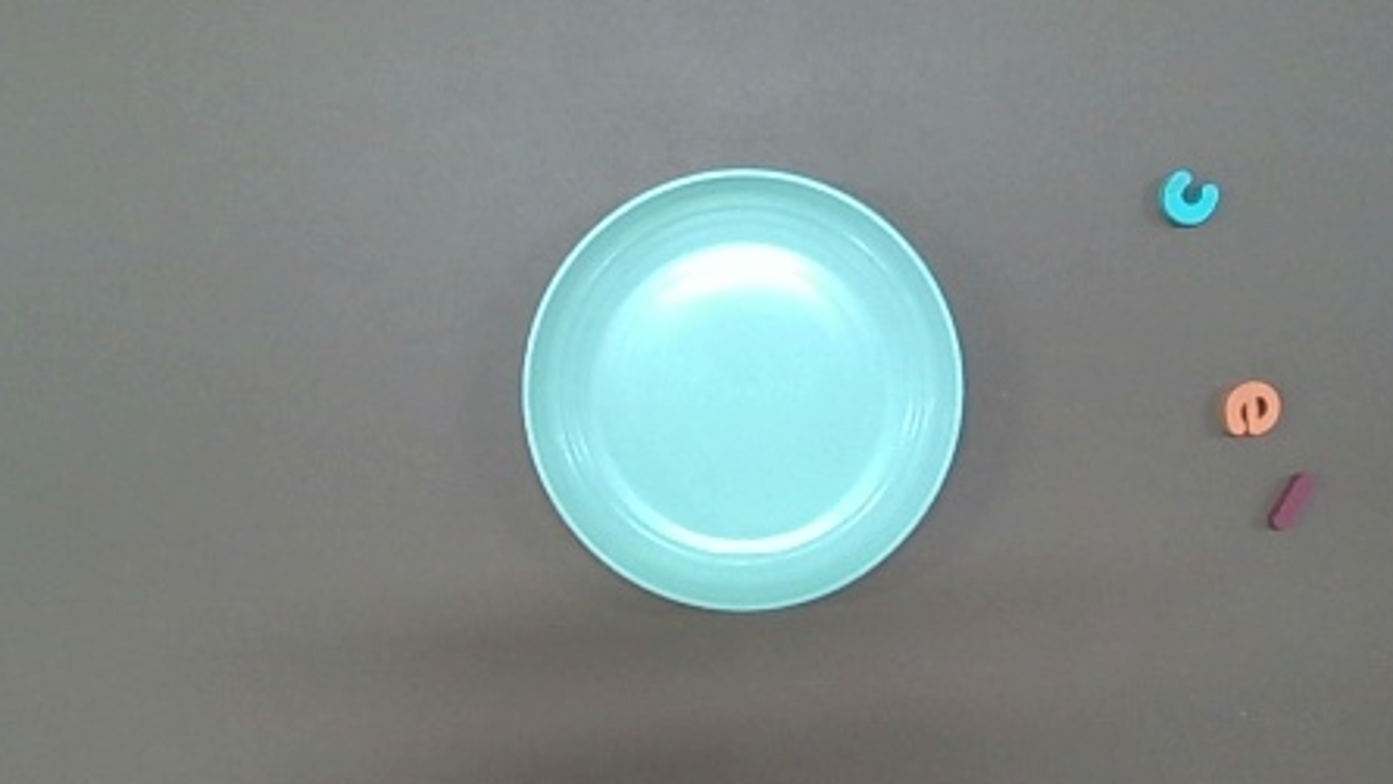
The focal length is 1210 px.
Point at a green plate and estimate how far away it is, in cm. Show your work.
Pixel: (741, 363)
Edges: (743, 170), (743, 610)
Span in the image = 610 - 170 = 440 px
Real span ≈ 19.7 cm
Depth = focal length · real span / span in the image = 1210 · 19.7 / 440 = 54.2 cm
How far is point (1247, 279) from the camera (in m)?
0.56
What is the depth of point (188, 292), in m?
0.56
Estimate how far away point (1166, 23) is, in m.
0.54
